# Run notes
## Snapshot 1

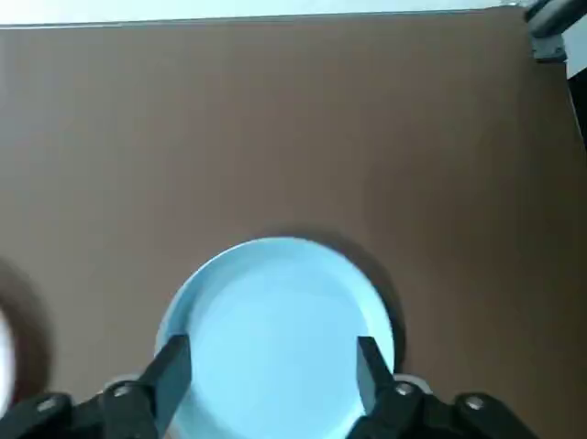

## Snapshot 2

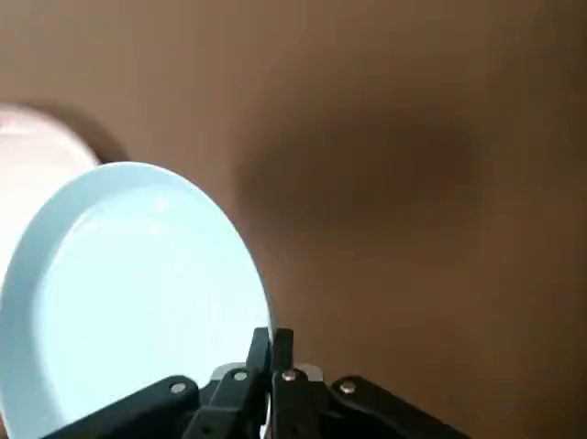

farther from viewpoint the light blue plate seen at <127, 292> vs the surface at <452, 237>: the surface at <452, 237>
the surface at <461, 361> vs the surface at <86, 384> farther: the surface at <461, 361>
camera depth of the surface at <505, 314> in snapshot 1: 31.5 centimeters
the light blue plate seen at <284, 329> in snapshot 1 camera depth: 29.3 centimeters
